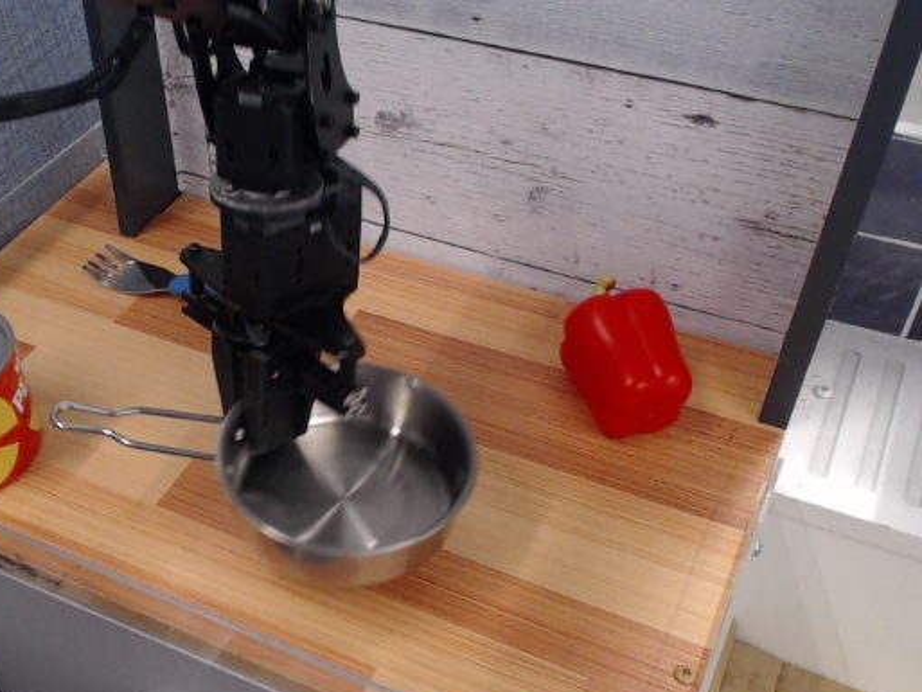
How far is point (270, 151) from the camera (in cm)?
36.5
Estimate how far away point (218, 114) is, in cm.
36.4
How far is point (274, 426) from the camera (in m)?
0.42
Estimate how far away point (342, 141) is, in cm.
38.8
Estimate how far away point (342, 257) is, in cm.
40.9
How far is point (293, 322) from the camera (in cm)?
39.3
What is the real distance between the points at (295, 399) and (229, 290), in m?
0.05
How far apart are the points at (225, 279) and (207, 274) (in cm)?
1.7
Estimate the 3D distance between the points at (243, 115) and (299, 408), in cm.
12.3
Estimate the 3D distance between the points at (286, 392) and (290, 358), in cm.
1.5
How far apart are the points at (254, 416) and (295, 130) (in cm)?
11.4
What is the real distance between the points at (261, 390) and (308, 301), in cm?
3.8
